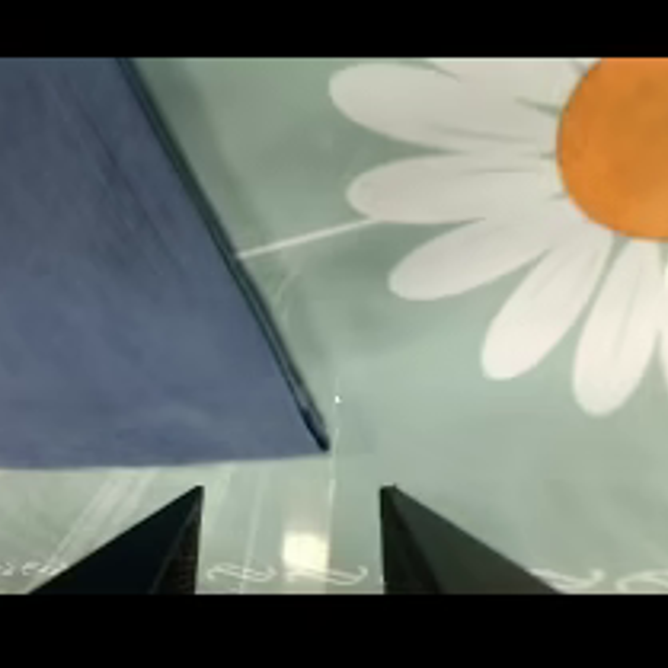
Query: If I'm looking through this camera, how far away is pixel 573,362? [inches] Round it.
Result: 7 in.
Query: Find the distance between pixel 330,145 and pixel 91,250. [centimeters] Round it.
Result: 8 cm.
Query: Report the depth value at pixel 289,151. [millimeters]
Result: 168 mm.
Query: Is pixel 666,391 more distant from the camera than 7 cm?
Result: Yes.
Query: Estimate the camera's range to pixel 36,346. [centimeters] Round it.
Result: 24 cm.
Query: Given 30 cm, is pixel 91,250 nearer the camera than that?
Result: Yes.
